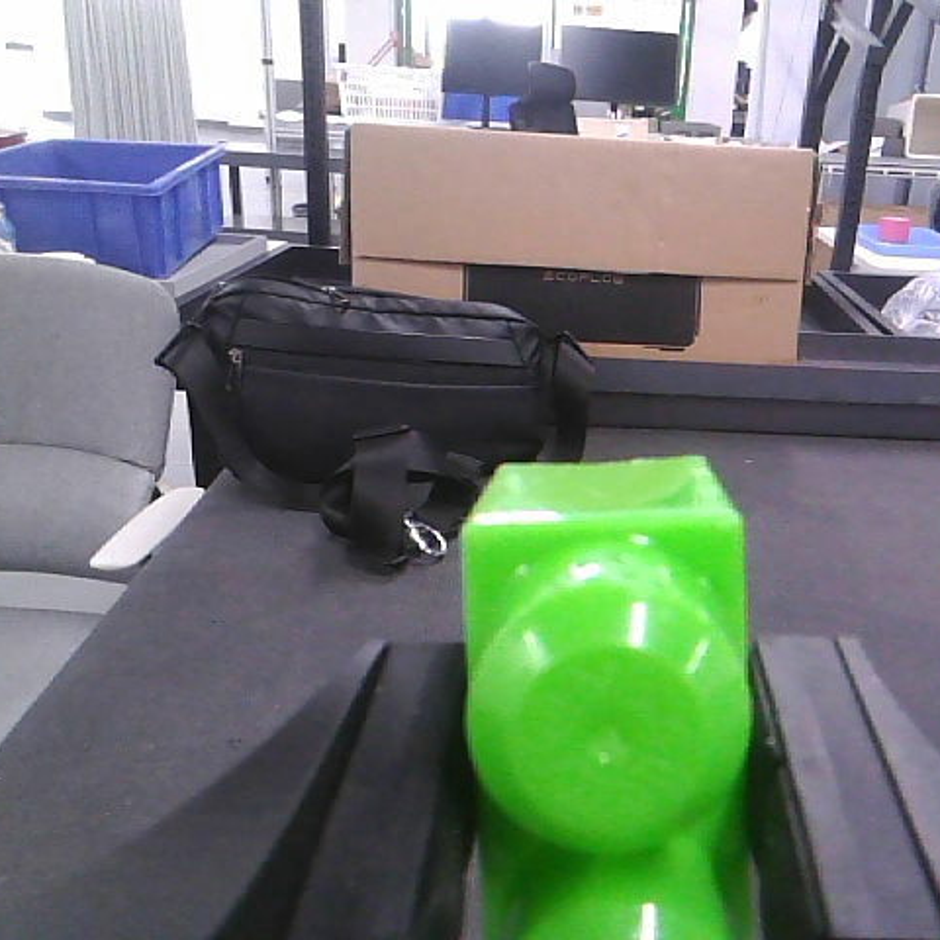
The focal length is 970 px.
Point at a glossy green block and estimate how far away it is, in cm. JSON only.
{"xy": [602, 568], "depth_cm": 8.9}
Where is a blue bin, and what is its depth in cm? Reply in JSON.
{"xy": [98, 196], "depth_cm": 139.5}
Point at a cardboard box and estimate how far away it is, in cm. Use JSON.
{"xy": [580, 235], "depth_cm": 93.7}
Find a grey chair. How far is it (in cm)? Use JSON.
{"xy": [69, 420], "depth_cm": 117.3}
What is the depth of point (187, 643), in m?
0.609
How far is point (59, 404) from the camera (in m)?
1.172
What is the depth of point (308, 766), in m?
0.083
